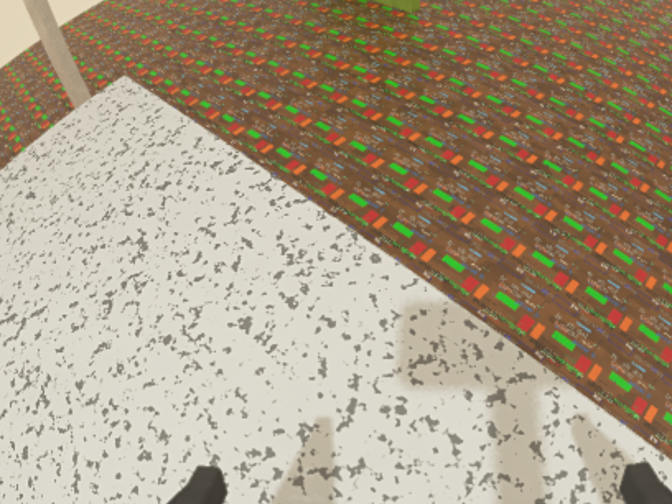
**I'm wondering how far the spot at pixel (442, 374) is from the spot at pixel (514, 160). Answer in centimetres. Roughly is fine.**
154cm

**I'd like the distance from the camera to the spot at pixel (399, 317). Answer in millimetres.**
210mm

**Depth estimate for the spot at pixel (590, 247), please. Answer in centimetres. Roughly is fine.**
131cm

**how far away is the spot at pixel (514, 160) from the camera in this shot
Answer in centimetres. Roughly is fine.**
157cm

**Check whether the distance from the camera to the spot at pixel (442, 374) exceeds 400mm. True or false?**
False

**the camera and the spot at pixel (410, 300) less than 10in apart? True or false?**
True

